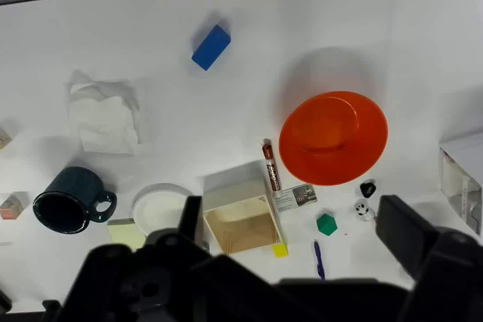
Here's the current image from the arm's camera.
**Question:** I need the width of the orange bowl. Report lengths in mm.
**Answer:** The orange bowl: about 175 millimetres.

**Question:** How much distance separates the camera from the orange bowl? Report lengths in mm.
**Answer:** 595 millimetres from the camera.

